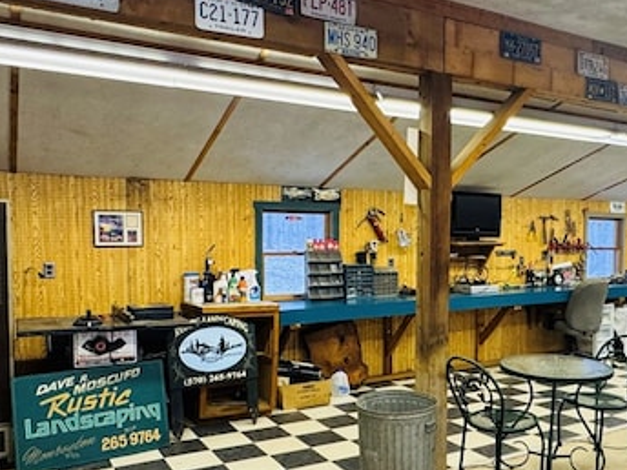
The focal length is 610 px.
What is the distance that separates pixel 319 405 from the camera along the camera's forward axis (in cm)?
537

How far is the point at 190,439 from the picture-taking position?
15.0 feet

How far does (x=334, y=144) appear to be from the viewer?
5.28 meters

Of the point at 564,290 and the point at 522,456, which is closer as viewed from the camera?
the point at 522,456

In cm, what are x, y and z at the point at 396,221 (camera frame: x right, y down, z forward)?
(91, -14, 649)

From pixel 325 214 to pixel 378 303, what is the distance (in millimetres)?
1119

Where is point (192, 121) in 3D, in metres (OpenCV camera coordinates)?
(-0.84, -0.81, 4.65)

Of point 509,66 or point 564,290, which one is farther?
point 564,290

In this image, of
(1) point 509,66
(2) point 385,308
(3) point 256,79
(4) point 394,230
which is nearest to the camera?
(1) point 509,66

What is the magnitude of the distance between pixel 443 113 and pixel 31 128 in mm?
2773

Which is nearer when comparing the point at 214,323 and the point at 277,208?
the point at 214,323

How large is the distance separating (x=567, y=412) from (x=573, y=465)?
1.35 metres

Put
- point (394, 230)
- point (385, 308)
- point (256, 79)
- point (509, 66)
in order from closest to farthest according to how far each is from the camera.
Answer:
1. point (509, 66)
2. point (256, 79)
3. point (385, 308)
4. point (394, 230)

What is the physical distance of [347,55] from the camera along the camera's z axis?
311 cm

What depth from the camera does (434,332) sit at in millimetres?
3508

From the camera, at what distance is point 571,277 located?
294 inches

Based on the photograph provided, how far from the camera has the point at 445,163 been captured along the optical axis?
349 centimetres

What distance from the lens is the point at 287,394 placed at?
206 inches

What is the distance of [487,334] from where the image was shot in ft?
22.4

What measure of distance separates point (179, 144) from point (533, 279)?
4.43 m

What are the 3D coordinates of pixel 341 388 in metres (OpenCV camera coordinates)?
(0.28, 1.45, 5.68)

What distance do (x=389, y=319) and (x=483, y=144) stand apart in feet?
10.0

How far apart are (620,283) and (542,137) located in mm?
2843
